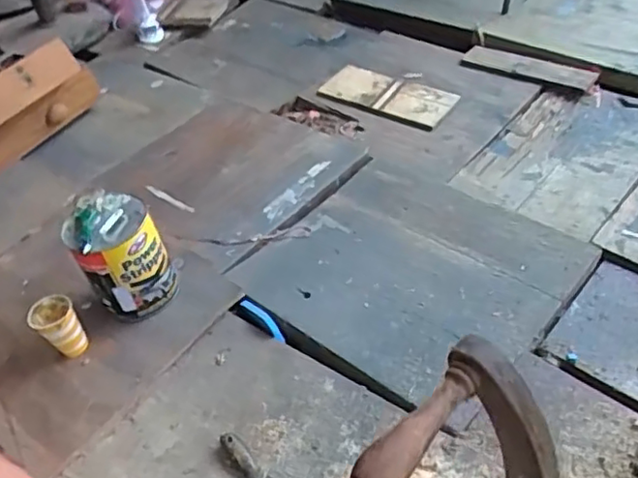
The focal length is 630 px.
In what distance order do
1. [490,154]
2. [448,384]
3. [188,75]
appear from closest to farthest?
1. [448,384]
2. [490,154]
3. [188,75]

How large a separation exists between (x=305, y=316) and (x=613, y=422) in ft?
1.948

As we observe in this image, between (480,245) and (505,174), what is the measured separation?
315mm

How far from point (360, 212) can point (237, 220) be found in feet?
0.973

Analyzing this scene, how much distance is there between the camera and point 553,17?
2.173m

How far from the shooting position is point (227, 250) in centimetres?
144.8

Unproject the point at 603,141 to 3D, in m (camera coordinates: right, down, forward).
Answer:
(0.769, -0.263, 1.687)

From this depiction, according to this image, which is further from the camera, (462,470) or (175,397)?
(175,397)

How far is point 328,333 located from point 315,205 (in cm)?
41.4

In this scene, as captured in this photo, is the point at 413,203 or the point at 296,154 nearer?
the point at 413,203

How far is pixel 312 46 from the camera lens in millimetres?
2187

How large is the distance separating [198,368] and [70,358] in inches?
10.30

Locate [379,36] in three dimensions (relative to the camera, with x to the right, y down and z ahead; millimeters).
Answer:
(212, -704, 2185)

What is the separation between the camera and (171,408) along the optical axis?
1164mm

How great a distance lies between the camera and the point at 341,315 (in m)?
1.276

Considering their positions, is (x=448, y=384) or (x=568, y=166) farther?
(x=568, y=166)

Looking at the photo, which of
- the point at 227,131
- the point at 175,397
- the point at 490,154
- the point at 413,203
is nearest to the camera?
the point at 175,397

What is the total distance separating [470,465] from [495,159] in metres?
0.890

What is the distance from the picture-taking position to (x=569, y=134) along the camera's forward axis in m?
1.741

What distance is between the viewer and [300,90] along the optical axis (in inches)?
79.96

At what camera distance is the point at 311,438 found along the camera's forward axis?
1.086 metres

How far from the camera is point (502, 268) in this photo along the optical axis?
4.428 feet

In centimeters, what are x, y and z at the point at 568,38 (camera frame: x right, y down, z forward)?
(85.6, -68.8, 214.4)
